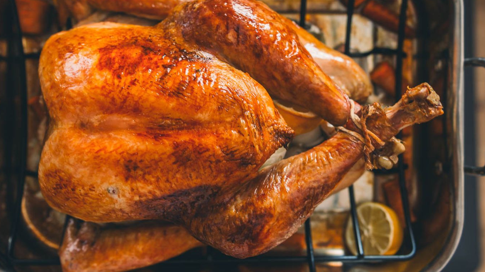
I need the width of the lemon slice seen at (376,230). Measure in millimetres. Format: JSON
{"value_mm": 58}
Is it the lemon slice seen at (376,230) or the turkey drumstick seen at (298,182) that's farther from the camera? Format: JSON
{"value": "lemon slice"}
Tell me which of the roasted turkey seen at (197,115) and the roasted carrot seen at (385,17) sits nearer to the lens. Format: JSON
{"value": "roasted turkey"}
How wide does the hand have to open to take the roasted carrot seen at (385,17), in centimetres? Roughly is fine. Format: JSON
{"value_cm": 2}
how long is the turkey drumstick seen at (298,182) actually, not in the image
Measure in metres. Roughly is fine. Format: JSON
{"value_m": 0.25}
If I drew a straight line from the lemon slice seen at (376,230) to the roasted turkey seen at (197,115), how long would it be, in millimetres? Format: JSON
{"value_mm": 265}
